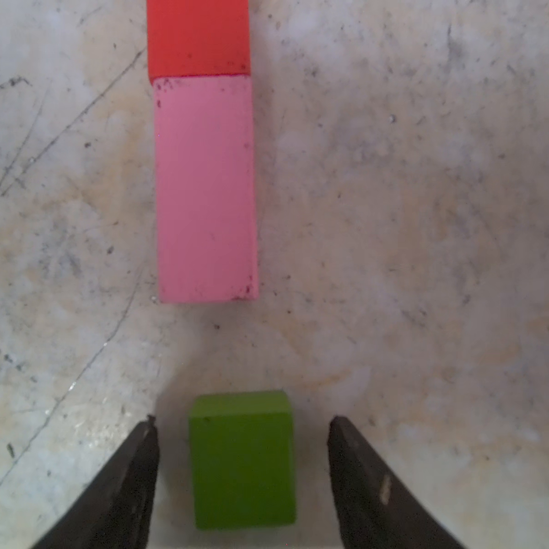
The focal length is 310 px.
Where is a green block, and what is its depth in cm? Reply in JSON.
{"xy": [238, 426], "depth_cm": 8.7}
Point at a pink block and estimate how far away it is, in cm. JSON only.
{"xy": [204, 142], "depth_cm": 8.8}
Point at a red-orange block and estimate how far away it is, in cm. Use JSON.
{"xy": [198, 31], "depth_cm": 8.8}
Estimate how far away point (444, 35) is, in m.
0.10
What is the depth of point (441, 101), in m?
0.10
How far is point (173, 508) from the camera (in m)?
0.10
